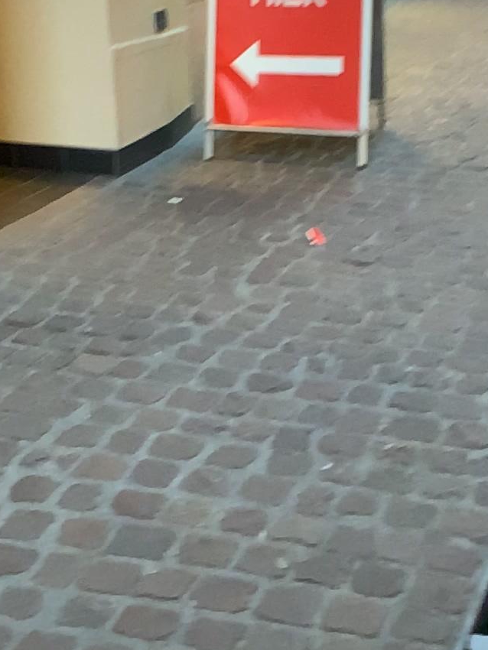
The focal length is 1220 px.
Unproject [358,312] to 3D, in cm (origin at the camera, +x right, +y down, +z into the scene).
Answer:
(29, -3, 307)

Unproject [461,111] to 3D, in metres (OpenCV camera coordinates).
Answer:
(0.88, -0.86, 4.84)

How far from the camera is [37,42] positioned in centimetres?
435

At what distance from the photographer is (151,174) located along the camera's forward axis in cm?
427

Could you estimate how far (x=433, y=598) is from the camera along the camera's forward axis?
201cm

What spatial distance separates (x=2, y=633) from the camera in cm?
196

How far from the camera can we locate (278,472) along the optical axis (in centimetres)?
238

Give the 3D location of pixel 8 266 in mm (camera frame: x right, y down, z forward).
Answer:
(-653, -167, 3447)

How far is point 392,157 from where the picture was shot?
432 centimetres

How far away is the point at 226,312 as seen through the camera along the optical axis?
310 centimetres

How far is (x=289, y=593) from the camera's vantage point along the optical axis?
6.64ft

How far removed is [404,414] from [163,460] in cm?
51

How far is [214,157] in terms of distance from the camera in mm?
4416
